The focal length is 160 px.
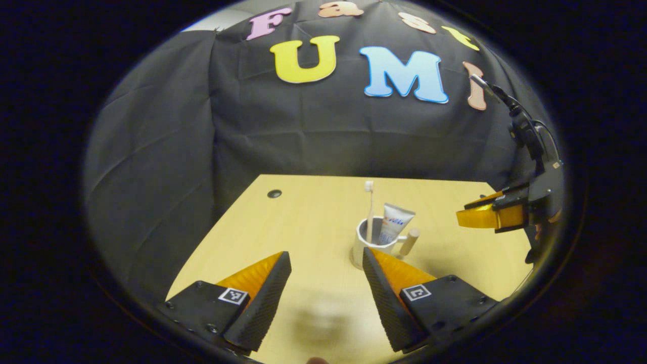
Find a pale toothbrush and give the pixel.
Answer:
[370,220]

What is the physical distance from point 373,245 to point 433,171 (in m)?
0.704

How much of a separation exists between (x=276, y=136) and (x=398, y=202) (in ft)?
2.206

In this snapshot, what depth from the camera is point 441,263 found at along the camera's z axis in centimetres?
27.2

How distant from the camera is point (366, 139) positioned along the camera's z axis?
0.715 m

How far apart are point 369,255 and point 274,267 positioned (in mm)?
83

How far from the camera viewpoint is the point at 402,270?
0.305 feet

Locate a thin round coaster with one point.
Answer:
[359,267]

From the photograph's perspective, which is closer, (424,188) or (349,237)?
(349,237)

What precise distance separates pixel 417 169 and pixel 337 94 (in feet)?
1.891

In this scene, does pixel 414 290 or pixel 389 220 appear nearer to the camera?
pixel 414 290

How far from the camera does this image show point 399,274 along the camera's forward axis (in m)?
0.088

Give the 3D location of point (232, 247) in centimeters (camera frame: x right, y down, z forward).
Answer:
(-25.3, 20.1, 35.7)

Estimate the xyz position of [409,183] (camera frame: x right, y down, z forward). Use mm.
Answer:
(359, -1, 604)

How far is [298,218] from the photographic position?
1.547 feet

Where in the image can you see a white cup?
(361, 244)

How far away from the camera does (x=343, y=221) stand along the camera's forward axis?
45.3 centimetres

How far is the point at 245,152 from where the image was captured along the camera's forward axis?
83.3 centimetres

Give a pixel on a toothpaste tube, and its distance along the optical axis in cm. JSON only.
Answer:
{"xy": [396, 222], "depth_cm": 22.5}

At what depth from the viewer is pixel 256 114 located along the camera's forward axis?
0.724m

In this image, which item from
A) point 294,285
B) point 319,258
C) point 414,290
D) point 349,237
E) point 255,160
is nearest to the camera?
point 414,290
